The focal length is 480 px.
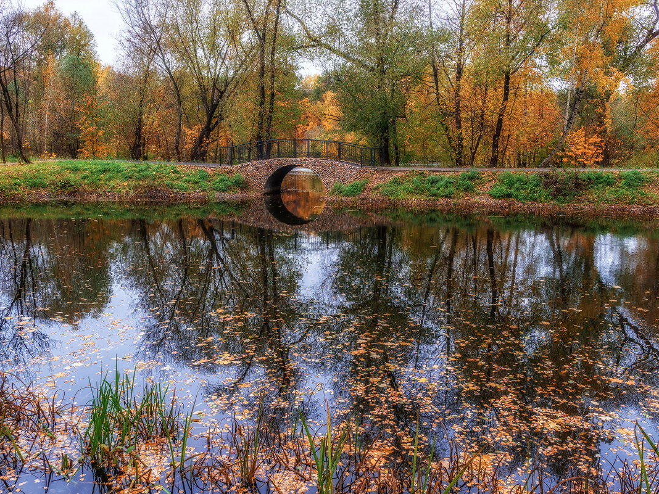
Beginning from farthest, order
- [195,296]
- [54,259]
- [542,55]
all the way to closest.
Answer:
[542,55]
[54,259]
[195,296]

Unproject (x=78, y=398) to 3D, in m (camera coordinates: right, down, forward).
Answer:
(-2.60, 1.57, 5.02)

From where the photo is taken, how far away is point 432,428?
4.51m

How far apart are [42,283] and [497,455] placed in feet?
28.5

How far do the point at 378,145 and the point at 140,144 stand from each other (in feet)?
57.7

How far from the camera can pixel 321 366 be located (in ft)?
19.1

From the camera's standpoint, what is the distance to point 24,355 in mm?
6043

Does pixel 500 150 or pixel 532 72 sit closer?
pixel 532 72

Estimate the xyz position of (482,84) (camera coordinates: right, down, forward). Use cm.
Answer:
(768, -816, 2416)

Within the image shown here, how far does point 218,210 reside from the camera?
2154 centimetres

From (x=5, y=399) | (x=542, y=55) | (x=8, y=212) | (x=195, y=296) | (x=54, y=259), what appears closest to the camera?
(x=5, y=399)

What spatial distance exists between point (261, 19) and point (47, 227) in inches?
726

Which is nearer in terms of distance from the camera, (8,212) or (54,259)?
(54,259)

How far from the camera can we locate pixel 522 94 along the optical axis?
25.3 meters

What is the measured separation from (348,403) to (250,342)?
203cm

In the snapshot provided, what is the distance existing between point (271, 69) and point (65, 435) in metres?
26.4

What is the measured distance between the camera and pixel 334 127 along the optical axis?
100 ft

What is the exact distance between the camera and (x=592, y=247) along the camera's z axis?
13393 mm

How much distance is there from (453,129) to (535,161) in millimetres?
7515

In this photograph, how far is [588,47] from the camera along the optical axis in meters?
22.9

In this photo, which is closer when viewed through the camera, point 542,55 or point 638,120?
point 542,55

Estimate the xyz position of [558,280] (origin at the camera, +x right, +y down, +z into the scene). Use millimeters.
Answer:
(4759, 692, 9951)

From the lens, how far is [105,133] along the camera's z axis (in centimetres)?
3473
